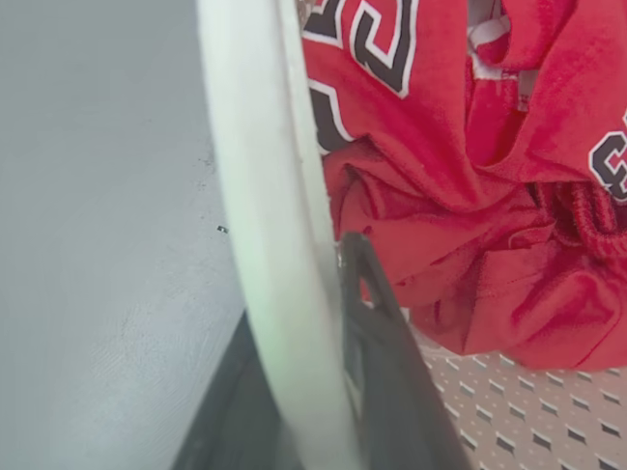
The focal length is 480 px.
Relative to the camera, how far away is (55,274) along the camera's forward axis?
0.42 metres

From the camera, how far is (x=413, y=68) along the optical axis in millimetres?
173

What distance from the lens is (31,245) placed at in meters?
0.43

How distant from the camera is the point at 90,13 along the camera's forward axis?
429 millimetres

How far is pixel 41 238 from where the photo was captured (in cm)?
43.1

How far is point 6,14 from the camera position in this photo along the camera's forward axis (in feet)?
1.41

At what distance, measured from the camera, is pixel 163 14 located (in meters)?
0.43

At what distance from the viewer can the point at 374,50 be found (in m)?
0.18

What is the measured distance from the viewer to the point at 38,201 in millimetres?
431
